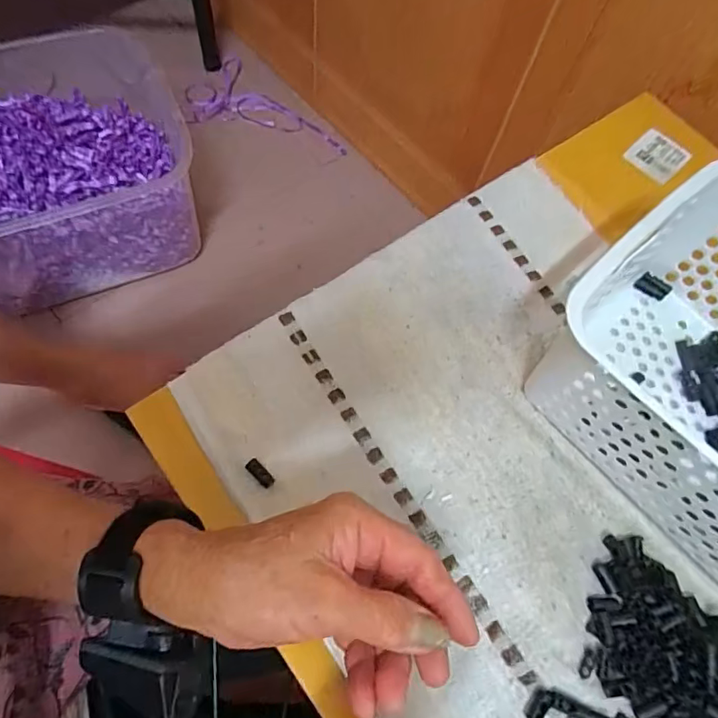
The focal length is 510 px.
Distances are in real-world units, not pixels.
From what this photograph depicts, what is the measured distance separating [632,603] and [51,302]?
920mm

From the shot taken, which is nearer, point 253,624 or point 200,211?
point 253,624

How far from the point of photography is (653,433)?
350 mm

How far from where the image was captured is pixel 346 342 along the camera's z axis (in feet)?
1.27

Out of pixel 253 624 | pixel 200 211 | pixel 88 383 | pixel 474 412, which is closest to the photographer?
pixel 253 624

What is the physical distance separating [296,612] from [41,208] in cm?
82.7

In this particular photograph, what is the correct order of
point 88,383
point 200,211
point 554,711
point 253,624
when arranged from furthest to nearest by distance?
point 200,211
point 88,383
point 554,711
point 253,624

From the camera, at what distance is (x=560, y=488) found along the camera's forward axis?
1.180ft

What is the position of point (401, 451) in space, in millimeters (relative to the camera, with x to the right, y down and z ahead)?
(30, 65, 361)

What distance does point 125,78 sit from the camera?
1.03 meters

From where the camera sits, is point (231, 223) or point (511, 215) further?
point (231, 223)

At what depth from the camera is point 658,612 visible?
0.32 metres

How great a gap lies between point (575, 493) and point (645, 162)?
337 mm

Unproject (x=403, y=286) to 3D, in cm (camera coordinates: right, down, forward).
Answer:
(3.6, -5.8, 41.0)

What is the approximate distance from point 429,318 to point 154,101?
0.97 metres

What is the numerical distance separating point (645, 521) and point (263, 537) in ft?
0.86

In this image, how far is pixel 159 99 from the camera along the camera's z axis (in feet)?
3.52

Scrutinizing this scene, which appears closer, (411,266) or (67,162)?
(411,266)

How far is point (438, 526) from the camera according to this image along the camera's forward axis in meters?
0.34

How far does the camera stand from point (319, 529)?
237 mm

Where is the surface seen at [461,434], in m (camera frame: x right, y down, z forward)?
(0.074, 0.054, 0.371)

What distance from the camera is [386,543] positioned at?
0.812 ft

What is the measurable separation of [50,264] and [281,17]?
0.86 meters
